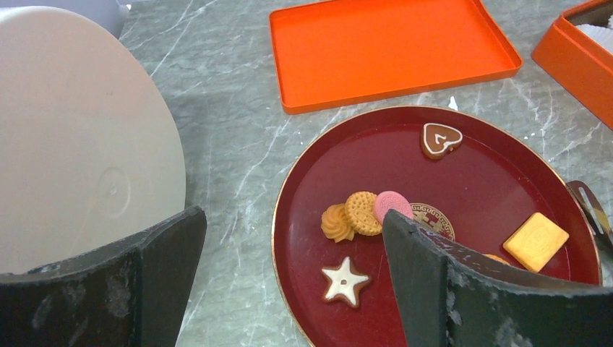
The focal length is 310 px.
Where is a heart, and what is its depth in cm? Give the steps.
Pixel: (441, 136)
Edges: (422, 139), (459, 144)
Size in the image = √((459 − 422)² + (144 − 139)²) = 37 px
Real size ≈ 4.2 cm
Depth = focal length × real size / size in the image = 310 × 4.2 / 37 = 35.2 cm
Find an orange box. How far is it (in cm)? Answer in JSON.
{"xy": [569, 56], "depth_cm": 37.1}
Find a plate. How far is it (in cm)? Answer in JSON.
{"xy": [492, 183], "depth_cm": 34.3}
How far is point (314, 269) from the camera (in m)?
0.315
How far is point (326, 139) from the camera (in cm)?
36.8
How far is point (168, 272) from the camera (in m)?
0.109
